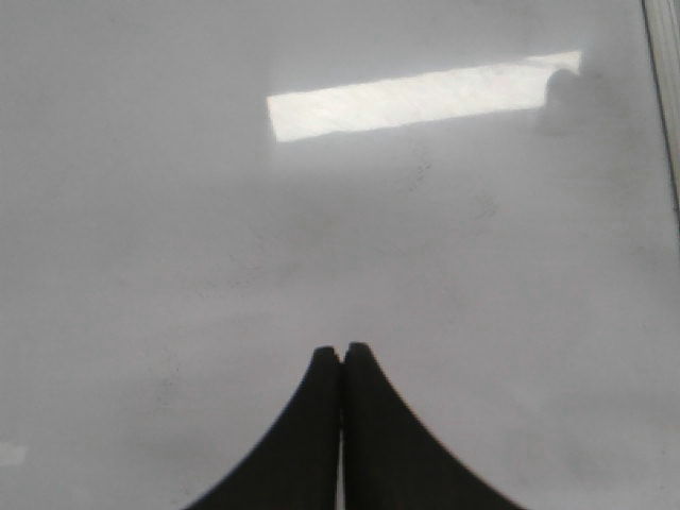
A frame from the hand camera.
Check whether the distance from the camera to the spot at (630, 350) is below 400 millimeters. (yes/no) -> yes
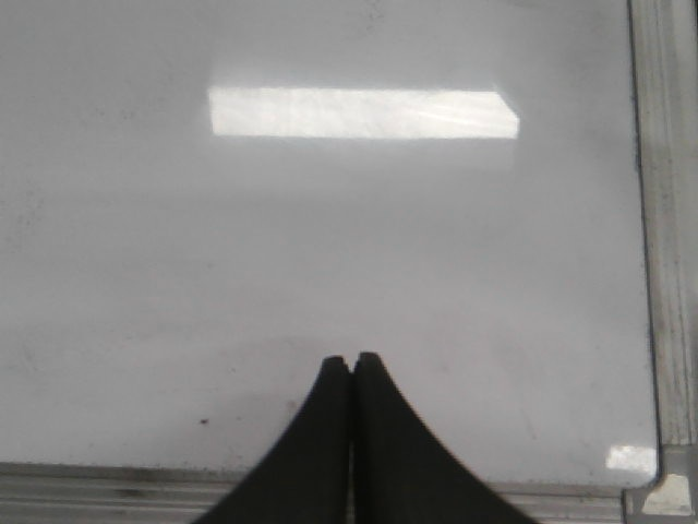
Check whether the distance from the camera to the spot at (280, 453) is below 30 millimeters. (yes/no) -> no
